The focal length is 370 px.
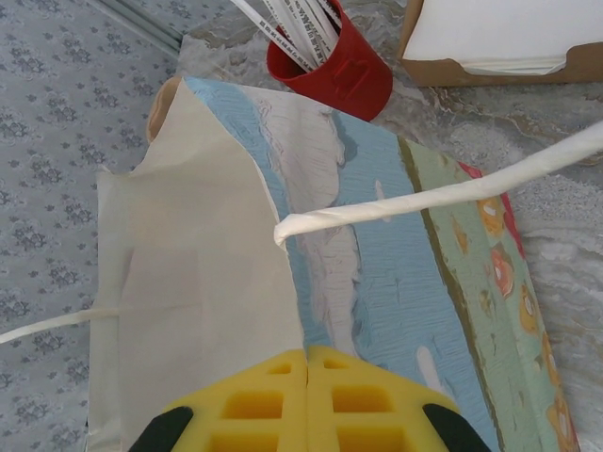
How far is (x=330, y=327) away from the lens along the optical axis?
4.20 inches

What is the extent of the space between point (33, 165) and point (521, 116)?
2.358 feet

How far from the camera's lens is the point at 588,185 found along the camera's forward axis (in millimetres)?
297

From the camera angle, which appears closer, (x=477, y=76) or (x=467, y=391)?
(x=467, y=391)

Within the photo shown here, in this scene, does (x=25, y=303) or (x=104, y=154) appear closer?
(x=25, y=303)

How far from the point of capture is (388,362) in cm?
12.3

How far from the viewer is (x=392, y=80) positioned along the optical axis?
1.406 feet

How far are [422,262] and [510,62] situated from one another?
0.842ft

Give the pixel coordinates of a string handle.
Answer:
(442, 193)

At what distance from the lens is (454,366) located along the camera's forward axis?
15.0cm

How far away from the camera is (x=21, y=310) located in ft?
2.001

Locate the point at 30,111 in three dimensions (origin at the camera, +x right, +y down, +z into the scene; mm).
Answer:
(-460, -194, 615)

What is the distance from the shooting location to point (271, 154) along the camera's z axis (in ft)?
0.367

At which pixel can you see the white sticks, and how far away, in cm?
(296, 19), 38.0 cm

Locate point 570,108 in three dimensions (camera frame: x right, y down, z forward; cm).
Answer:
(23.2, -10.2, 31.5)

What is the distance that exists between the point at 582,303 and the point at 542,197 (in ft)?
0.301

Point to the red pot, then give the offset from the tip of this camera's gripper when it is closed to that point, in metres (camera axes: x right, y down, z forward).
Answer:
(339, 71), offset (0.035, -0.187, 0.263)

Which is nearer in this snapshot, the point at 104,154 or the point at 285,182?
the point at 285,182

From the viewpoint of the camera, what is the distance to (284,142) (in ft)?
0.391

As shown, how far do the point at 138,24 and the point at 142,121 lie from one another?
0.638 ft
